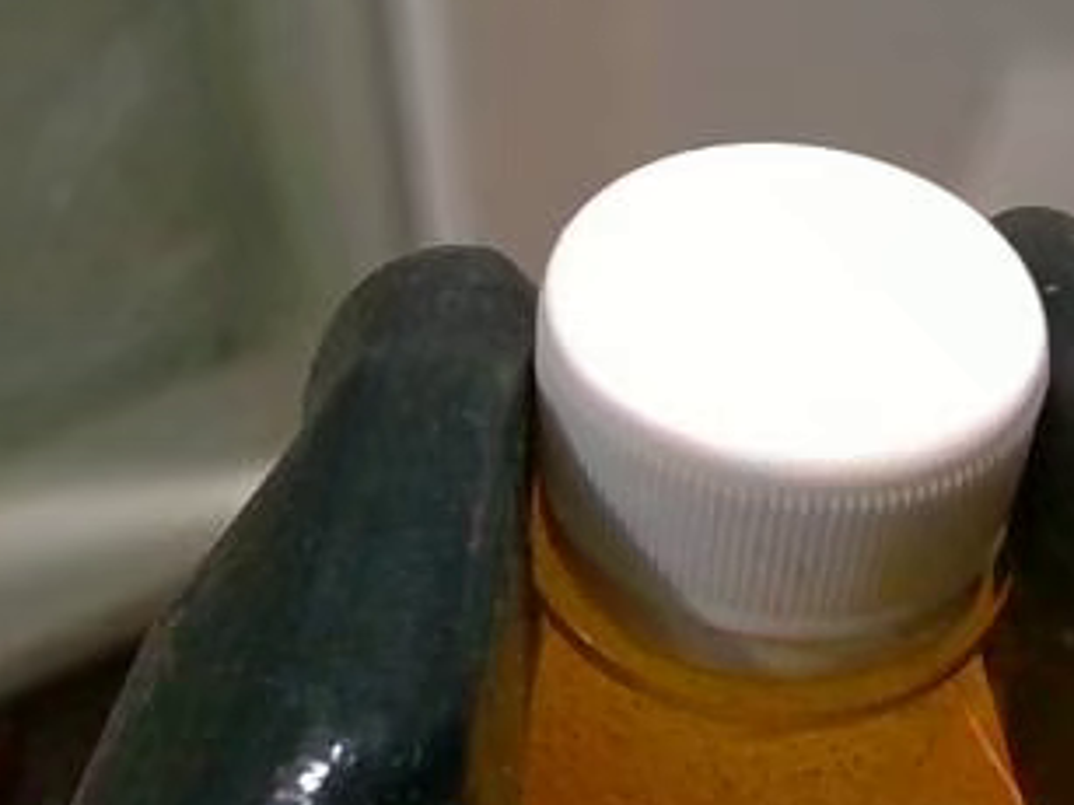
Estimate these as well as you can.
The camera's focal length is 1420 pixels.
[request] Determine whether the white cap at pixel x=792, y=348 is narrower than 2 inches. Reply YES or NO.
[reply] YES
[request] If I'm looking through this camera, how far away is the white cap at pixel x=792, y=348? Report lengths in inches.
[reply] 2.9 inches
